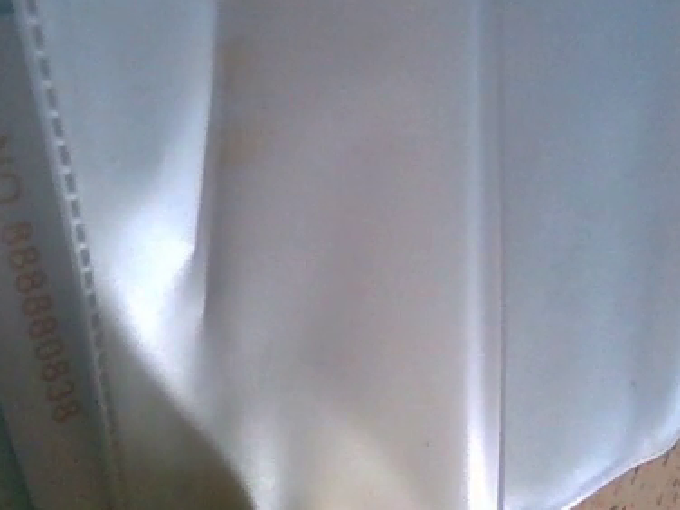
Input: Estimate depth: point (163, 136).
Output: about 6.5cm
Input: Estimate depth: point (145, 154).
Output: about 6.4cm
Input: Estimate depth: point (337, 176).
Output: about 8.0cm
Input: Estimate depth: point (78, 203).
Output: about 6.1cm
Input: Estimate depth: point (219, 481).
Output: about 7.8cm
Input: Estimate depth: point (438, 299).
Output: about 9.5cm
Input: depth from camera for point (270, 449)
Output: about 8.1cm
